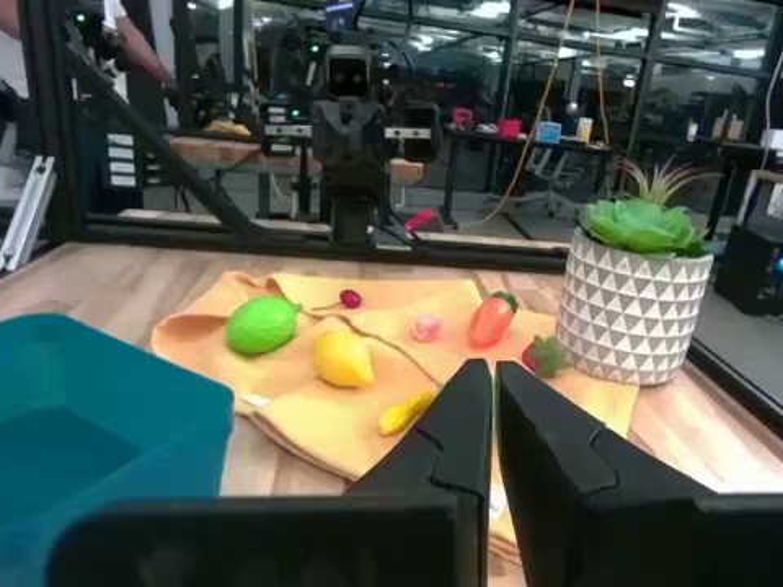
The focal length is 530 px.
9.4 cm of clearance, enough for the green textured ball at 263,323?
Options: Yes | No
Yes
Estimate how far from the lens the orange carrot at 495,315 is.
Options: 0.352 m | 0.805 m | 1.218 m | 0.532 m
0.532 m
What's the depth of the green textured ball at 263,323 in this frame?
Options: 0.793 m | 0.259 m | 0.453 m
0.453 m
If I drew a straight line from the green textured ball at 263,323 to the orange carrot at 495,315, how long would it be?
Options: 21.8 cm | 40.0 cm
21.8 cm
